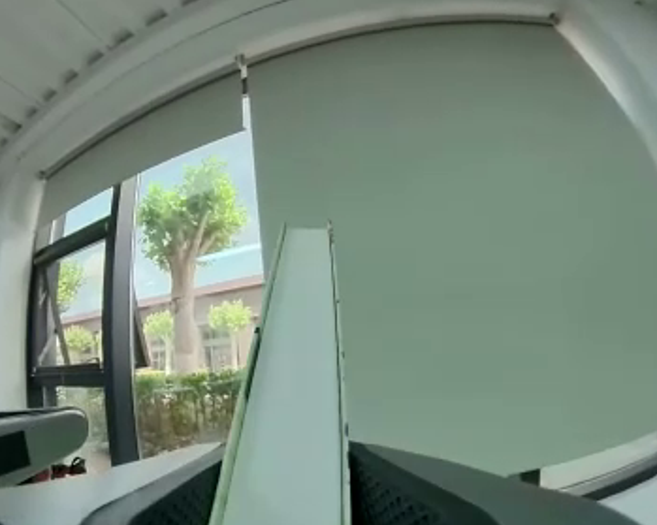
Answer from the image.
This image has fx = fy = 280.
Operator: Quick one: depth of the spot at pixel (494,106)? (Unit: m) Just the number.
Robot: 1.015
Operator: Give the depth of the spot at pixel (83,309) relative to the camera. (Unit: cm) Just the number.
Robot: 127.9
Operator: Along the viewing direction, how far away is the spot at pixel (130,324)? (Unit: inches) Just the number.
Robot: 46.4
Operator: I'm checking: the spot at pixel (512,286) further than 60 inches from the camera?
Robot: No
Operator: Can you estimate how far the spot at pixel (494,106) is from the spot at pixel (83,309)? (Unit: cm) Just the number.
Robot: 226.8
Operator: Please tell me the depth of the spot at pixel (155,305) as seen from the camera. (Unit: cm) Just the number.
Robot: 118.1
